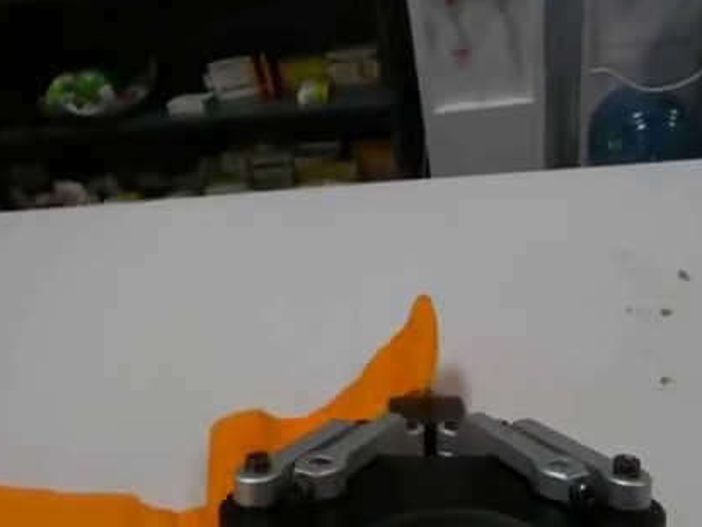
Prompt: Give an estimate of the distance between point (x=491, y=181) and the orange T-shirt at (x=391, y=364).
A) 11.5 cm
B) 19.2 cm
C) 32.2 cm
D) 53.8 cm
Response: B)

Prompt: Is point (x=33, y=140) less than 300 cm away from where the picture was taken?
A) No
B) Yes
Response: B)

Prompt: I'm checking: the white tabletop at (x=101, y=323) further than 10 cm from the camera?
A) Yes
B) No
Response: A)

Prompt: How far is point (x=621, y=372) located from the white tabletop at (x=101, y=323)?
A) 5.4 cm
B) 9.6 cm
C) 17.1 cm
D) 30.5 cm
Response: D)

